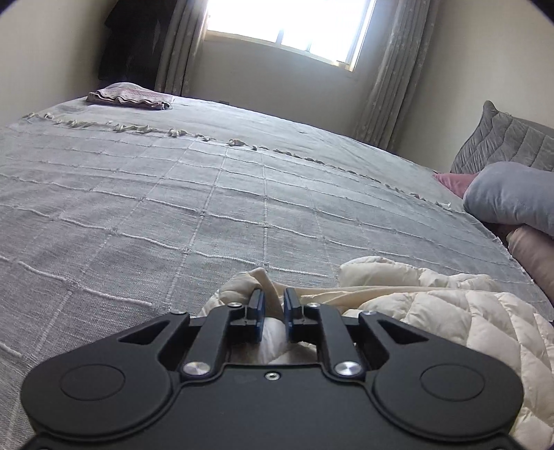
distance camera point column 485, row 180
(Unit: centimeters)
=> It's roughly 73 cm from the lens.
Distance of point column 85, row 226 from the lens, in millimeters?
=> 201 mm from the camera.
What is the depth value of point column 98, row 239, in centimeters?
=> 19 cm.
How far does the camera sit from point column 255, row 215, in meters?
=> It's 0.31 m away.
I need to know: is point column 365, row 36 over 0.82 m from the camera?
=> Yes.
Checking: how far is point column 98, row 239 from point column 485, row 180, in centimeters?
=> My estimate is 114 cm.
